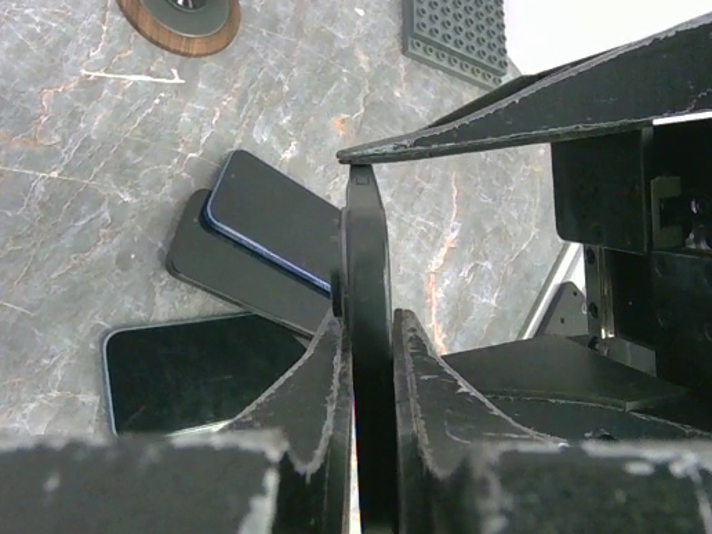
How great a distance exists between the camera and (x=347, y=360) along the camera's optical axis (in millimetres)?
109

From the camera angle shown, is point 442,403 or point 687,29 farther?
point 687,29

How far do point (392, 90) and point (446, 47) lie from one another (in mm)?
84

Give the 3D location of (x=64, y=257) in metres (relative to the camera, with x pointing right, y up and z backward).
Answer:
(-0.179, 0.006, -0.378)

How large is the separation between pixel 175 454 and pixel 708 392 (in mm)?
162

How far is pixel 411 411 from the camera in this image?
0.085 metres

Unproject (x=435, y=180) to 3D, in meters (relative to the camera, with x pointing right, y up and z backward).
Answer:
(0.076, 0.083, -0.563)

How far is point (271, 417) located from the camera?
0.272ft

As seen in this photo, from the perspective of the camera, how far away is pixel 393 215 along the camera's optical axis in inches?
20.74

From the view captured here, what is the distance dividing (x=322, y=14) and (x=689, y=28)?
452 millimetres

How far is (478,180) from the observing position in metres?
0.594

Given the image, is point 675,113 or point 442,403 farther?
point 675,113

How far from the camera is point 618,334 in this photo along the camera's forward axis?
20.4 cm

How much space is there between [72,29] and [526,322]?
1.510 ft

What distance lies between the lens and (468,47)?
1.976 ft

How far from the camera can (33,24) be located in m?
0.395

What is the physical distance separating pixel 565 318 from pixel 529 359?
436 mm

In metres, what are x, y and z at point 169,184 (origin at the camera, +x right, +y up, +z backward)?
(-0.130, 0.058, -0.423)

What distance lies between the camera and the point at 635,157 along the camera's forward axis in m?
0.170

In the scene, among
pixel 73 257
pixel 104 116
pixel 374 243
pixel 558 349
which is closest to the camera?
pixel 374 243

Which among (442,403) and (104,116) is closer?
(442,403)

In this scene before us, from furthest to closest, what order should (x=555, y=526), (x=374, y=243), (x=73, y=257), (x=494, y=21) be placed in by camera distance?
(x=494, y=21)
(x=73, y=257)
(x=374, y=243)
(x=555, y=526)

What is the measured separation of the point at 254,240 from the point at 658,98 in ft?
1.072
